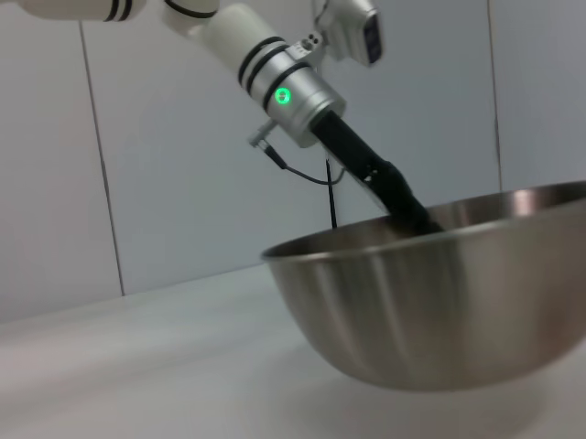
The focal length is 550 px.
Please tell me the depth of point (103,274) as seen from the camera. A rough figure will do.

0.88 meters

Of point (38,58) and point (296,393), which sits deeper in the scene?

point (38,58)

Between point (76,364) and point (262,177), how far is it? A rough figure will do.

0.49 meters

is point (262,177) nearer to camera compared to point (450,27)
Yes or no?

no

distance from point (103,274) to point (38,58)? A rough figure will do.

0.34 meters

